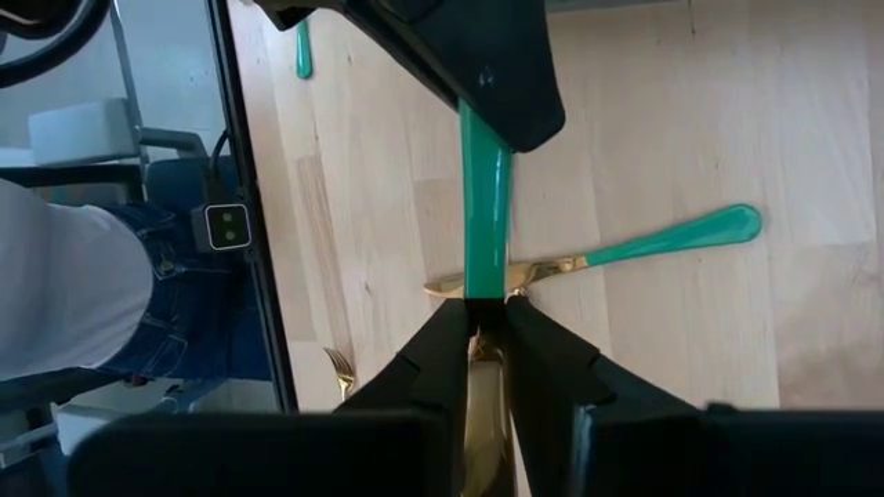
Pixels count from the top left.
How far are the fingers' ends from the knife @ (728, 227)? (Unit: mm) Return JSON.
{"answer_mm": 226}
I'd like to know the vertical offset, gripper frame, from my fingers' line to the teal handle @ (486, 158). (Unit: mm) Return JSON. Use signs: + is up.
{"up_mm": 39}
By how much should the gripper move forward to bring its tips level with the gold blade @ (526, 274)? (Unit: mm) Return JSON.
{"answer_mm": 204}
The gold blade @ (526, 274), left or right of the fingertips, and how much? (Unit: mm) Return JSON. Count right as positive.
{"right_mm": 51}
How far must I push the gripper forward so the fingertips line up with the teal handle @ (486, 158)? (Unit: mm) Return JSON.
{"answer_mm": 6}
